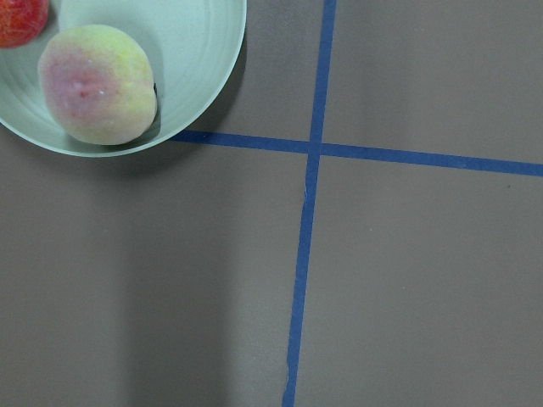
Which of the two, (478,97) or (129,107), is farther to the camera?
(478,97)

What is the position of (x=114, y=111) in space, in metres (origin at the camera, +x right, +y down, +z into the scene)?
(-0.107, -0.062, 0.266)

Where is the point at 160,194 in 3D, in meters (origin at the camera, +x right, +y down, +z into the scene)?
(-0.094, -0.006, 0.332)

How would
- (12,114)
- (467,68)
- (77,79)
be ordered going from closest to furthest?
1. (77,79)
2. (12,114)
3. (467,68)

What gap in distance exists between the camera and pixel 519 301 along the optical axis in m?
0.338

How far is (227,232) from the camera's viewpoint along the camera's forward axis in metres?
0.334

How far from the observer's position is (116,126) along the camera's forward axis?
0.274 m

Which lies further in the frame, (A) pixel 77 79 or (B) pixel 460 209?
(B) pixel 460 209

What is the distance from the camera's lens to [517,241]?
1.102ft

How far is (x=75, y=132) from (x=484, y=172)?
324mm

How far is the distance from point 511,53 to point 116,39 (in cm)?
31.4

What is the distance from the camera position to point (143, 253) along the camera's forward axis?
335 millimetres

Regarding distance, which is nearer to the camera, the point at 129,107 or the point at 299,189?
the point at 129,107

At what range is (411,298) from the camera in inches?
13.29

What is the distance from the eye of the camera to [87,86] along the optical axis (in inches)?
10.10

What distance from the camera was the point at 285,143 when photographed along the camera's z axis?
0.331 m

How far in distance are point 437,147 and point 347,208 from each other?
92 mm

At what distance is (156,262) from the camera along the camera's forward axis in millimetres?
335

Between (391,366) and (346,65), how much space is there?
0.262 meters

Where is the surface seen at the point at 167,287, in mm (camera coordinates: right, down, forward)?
(-89, 73, 336)

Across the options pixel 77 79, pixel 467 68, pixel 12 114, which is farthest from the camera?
pixel 467 68

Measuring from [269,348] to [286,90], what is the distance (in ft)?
0.729

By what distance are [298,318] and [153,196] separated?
0.162 meters
